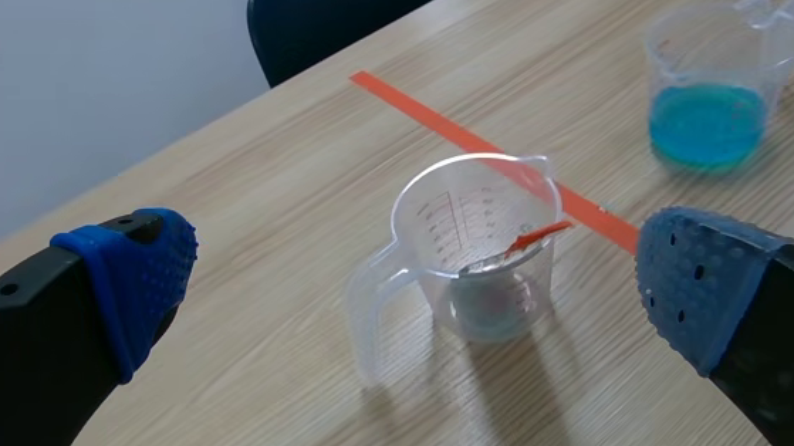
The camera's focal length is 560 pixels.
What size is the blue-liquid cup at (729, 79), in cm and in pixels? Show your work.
Real span ≈ 11.5 cm
Edge pixels: (726, 5), (734, 165)
Apparent span = √((734 − 726)² + (165 − 5)²) = 160 px
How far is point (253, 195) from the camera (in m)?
0.520
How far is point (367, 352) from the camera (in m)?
0.346
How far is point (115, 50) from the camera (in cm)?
99.8
